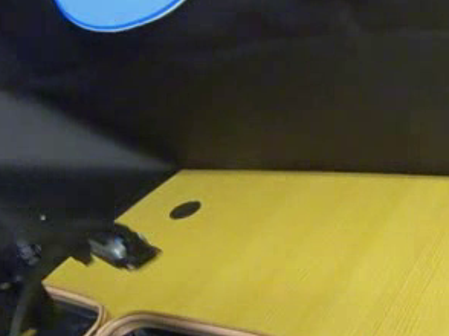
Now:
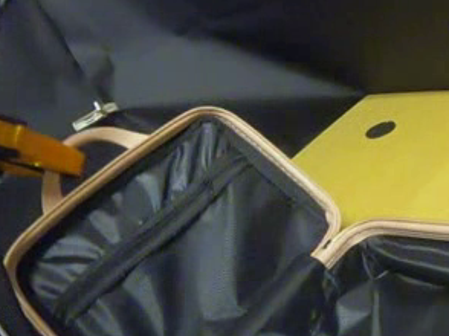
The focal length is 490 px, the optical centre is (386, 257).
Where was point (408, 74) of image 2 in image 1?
[219, 151]
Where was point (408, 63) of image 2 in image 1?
[219, 139]
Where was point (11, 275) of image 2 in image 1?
moved
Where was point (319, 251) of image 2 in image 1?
out of view
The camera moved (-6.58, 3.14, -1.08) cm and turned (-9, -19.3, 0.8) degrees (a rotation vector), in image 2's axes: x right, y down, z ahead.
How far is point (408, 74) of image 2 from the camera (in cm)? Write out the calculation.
In image 1: (219, 151)
Lens distortion: too large to triangulate
Depth ≈ 76.7 cm
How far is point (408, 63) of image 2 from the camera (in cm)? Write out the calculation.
In image 1: (219, 139)
Lens distortion: too large to triangulate
Depth ≈ 73.7 cm
